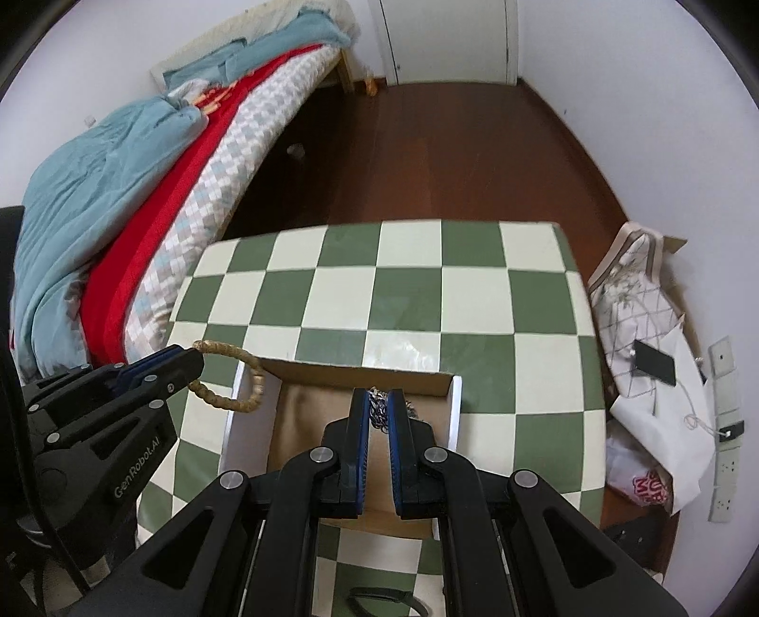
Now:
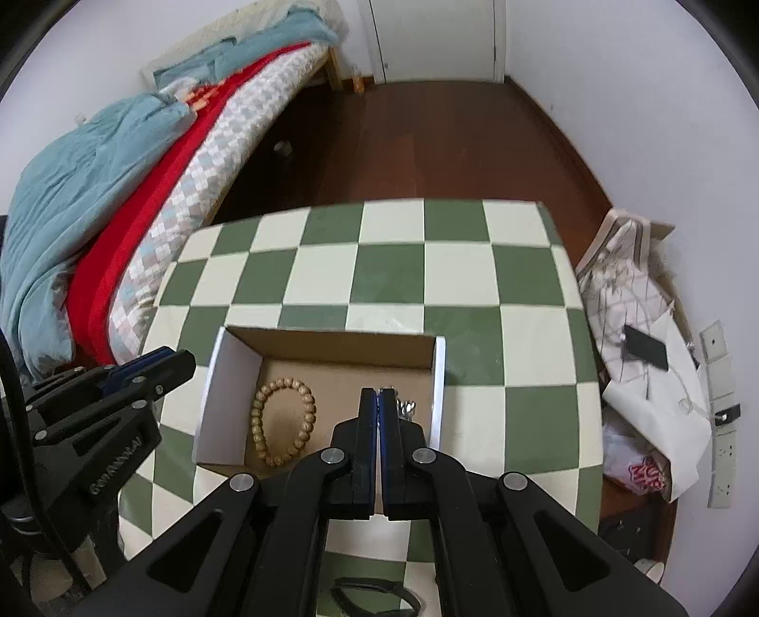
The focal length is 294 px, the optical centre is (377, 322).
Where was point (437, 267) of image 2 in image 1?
[454, 293]
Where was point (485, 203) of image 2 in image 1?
[502, 225]
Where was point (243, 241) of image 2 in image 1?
[259, 258]
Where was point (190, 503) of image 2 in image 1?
hidden
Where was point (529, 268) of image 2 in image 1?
[543, 294]
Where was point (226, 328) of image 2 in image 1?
[246, 353]
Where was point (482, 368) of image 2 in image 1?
[495, 396]
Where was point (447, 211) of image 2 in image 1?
[464, 234]
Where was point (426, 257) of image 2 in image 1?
[444, 282]
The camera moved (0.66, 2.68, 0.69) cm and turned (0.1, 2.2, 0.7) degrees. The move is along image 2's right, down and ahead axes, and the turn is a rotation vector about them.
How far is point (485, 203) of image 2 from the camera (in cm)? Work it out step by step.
Match in image 1: (502, 225)
Lens distortion: too large to triangulate
Depth by eye ~ 33.1 cm
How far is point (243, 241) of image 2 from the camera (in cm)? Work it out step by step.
Match in image 1: (259, 258)
Lens distortion: too large to triangulate
Depth by eye ~ 36.7 cm
